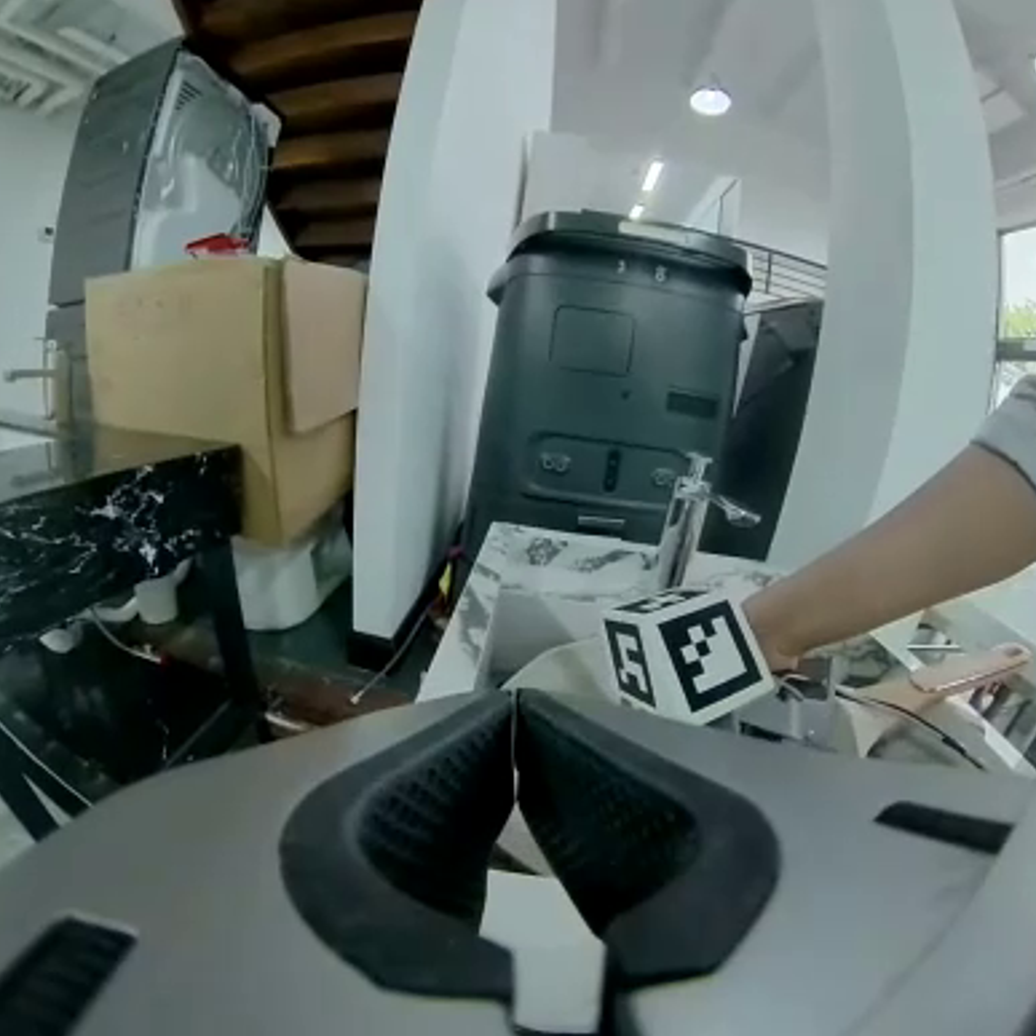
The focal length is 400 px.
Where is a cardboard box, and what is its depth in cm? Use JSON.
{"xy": [220, 394], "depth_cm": 55.3}
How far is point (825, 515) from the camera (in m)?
0.611
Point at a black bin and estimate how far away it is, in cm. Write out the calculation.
Pixel: (635, 394)
Opposite edges: (488, 378), (733, 407)
Apparent size = sqrt((733 - 488)^2 + (407 - 378)^2) = 247 px
True size: about 53.9 cm
Distance = focal length * true size / apparent size = 400 * 53.9 / 247 = 87.3 cm
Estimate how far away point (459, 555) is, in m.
0.979
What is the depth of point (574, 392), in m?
0.807
